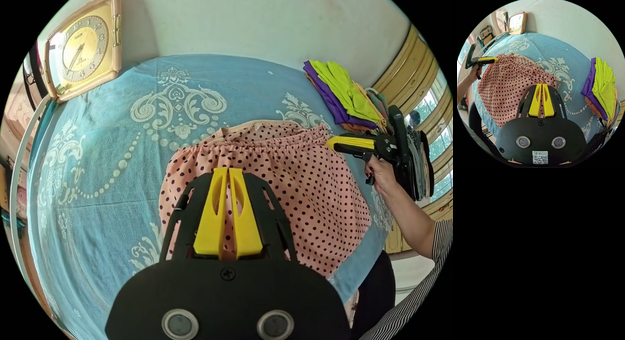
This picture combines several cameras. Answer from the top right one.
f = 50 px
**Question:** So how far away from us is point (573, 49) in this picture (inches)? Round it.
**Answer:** 15 in from the camera.

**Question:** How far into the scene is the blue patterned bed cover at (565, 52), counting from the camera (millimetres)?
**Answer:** It's about 353 mm away.

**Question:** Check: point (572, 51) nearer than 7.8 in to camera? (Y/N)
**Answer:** N

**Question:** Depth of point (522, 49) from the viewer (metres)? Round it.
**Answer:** Its depth is about 0.36 m.

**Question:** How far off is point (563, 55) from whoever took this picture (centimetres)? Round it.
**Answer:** Around 34 cm.

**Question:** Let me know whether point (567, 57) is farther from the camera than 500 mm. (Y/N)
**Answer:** N

